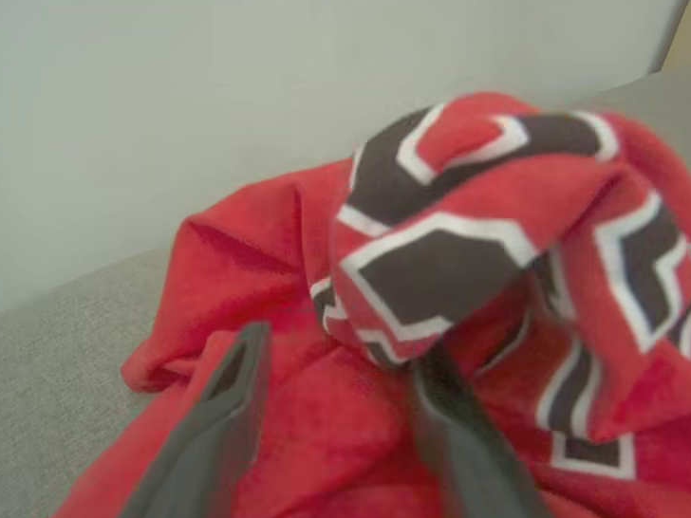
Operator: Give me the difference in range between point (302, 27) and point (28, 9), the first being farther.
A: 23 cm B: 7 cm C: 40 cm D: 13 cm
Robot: D
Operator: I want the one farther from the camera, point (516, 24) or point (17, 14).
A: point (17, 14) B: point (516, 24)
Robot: B
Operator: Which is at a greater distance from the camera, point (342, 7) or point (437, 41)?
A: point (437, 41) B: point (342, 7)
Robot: A
